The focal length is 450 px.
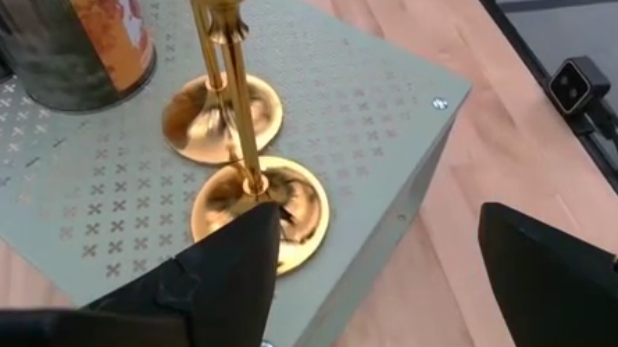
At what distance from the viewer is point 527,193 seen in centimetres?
41.7

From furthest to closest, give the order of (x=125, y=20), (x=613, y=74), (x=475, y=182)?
(x=613, y=74) > (x=475, y=182) > (x=125, y=20)

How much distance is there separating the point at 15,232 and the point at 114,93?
87 millimetres

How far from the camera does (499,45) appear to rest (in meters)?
0.531

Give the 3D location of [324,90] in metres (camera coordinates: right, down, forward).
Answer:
(0.010, -0.051, 0.276)

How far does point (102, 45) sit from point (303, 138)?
0.115 m

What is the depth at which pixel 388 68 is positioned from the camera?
28.7 centimetres

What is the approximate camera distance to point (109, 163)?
24.6 cm

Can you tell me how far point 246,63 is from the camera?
0.950 feet

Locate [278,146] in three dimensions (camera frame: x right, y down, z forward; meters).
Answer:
(-0.017, -0.015, 0.253)

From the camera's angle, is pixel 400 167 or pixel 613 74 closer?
pixel 400 167

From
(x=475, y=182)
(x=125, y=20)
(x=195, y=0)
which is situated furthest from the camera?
(x=475, y=182)

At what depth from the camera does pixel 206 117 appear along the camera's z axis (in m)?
0.252

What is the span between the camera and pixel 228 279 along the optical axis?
7.5 cm

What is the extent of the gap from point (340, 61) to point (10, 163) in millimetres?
194

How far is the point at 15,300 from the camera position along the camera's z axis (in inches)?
14.19

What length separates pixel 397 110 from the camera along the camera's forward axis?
10.53 inches

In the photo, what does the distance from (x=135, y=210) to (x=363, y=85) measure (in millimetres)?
149

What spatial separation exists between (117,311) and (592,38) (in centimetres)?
228.0

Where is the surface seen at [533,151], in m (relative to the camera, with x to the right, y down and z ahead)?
(0.231, -0.022, 0.444)

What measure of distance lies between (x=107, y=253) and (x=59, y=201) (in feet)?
0.134

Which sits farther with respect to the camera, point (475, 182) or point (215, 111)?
point (475, 182)

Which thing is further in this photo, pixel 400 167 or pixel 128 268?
pixel 400 167
